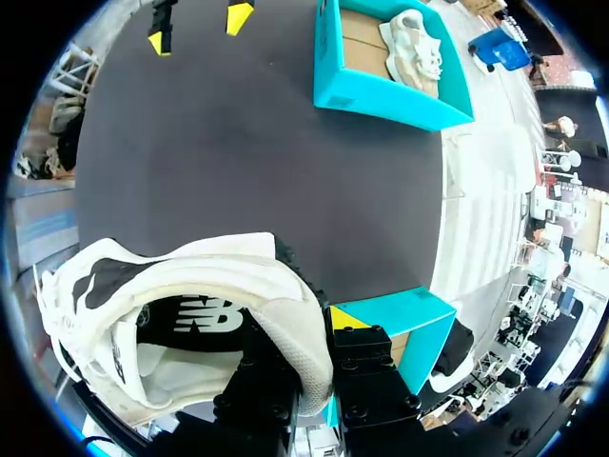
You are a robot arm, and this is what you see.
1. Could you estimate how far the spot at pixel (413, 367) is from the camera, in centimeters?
46.9 cm.
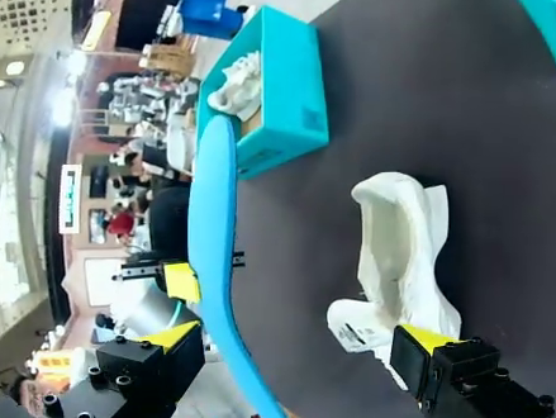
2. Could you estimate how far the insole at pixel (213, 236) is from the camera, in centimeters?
15.7 cm.
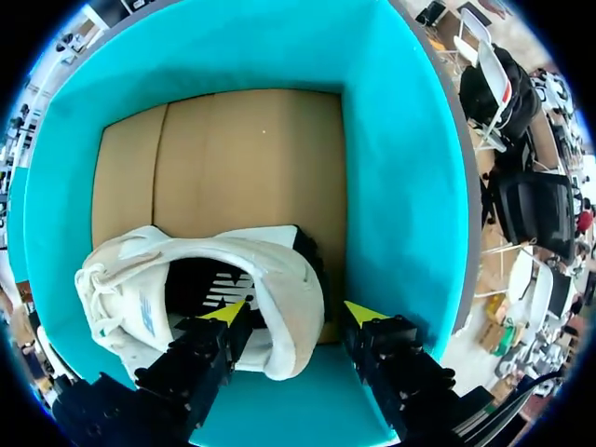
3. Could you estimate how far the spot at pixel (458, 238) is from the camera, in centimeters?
5.4 cm.
